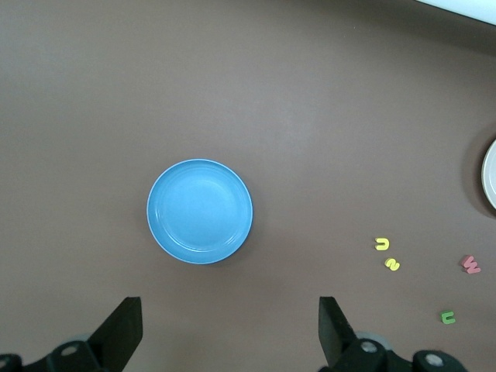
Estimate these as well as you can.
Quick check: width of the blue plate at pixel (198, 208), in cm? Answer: About 19.8 centimetres.
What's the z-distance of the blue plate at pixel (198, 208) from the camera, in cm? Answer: About 57.9 centimetres.
